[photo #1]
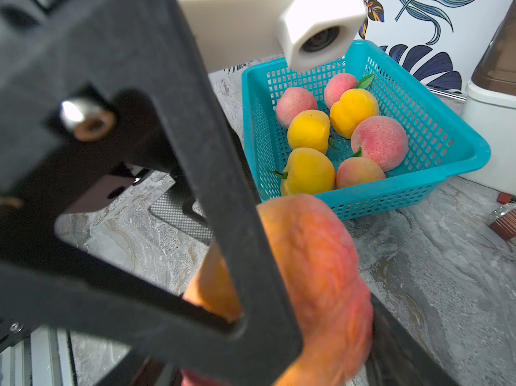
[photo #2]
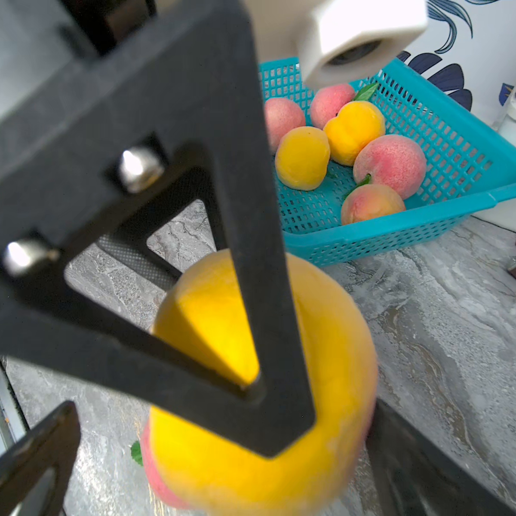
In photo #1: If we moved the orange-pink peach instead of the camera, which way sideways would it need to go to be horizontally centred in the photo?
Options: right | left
left
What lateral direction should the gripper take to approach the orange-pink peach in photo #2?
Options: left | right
right
